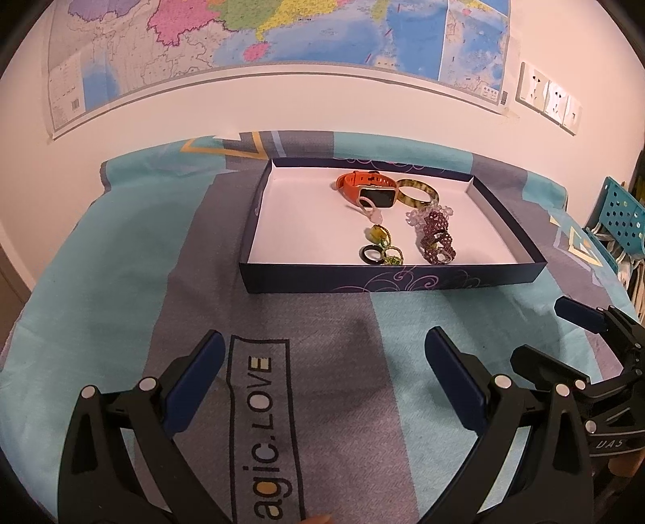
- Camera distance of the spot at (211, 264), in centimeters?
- Estimated at 19.8 cm.
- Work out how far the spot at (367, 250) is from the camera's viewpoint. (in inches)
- Its depth is about 8.7 in.
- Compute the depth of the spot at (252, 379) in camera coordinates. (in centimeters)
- 13.5 cm.
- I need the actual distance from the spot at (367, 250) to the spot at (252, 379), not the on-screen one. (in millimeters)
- I'd say 145 mm.
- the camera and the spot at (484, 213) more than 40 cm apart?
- no
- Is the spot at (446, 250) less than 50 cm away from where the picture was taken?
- yes
